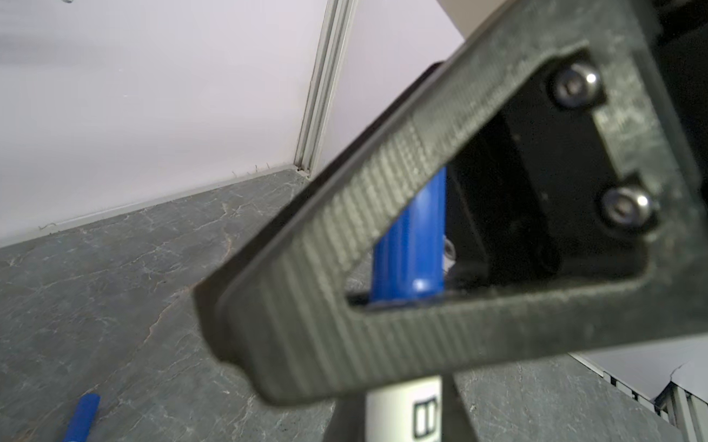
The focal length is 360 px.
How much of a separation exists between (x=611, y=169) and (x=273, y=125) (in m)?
0.68

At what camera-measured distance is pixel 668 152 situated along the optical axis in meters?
0.06

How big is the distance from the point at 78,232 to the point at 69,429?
0.24 m

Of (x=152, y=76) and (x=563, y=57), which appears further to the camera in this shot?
(x=152, y=76)

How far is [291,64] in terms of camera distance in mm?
644

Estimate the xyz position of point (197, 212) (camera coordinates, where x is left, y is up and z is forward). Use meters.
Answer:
(0.219, 0.016, 0.547)

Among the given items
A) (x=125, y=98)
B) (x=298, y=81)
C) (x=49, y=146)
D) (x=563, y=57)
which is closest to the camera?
(x=563, y=57)

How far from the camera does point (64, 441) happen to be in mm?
294

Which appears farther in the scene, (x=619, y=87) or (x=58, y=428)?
(x=58, y=428)

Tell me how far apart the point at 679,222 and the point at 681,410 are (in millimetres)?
630

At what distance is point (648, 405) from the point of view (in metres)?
0.48

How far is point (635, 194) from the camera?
0.06 m

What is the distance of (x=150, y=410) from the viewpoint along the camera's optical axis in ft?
1.09

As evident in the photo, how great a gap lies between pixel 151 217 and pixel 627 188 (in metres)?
0.55

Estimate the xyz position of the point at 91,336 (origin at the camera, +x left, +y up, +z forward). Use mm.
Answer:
(233, -94, 369)

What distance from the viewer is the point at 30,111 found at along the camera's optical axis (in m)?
0.41

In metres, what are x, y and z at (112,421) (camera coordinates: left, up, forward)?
(0.183, -0.141, 0.321)

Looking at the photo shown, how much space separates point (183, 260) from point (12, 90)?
0.751 feet

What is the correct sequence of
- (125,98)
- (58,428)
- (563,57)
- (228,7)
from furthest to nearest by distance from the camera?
(228,7) > (125,98) > (58,428) > (563,57)

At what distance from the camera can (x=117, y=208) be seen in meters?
0.51

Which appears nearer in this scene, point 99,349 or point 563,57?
point 563,57

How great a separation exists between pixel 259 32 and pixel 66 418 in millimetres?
488

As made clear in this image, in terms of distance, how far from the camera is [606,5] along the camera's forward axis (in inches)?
2.06
